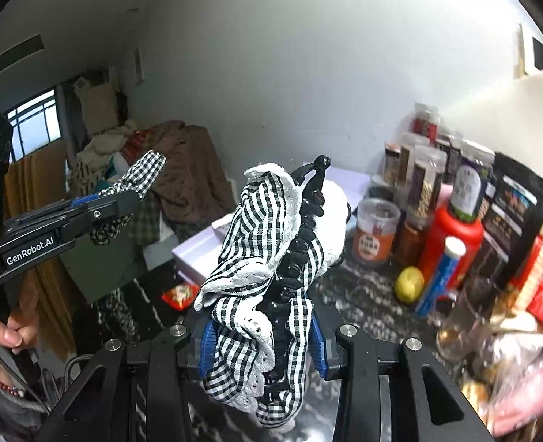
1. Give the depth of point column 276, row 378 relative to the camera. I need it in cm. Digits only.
8.1
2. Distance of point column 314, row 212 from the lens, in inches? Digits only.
3.9
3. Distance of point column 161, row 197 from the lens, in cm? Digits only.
81.9
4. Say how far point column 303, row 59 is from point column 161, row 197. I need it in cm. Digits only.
71.6
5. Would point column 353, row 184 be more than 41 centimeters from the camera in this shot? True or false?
True
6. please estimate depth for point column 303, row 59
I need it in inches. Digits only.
21.4
